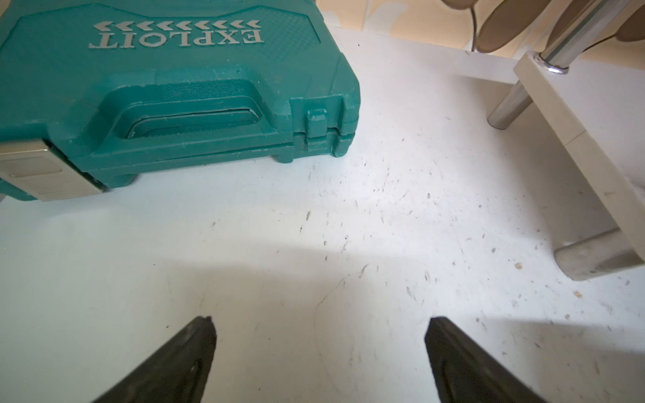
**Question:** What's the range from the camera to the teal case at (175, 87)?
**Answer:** 15.2 cm

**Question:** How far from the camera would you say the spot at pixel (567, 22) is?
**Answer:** 34.7 cm

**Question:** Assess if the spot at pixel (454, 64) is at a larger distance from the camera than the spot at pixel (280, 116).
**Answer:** yes

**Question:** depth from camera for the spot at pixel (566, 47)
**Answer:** 19.3 cm

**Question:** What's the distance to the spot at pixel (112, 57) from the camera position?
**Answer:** 14.8 cm

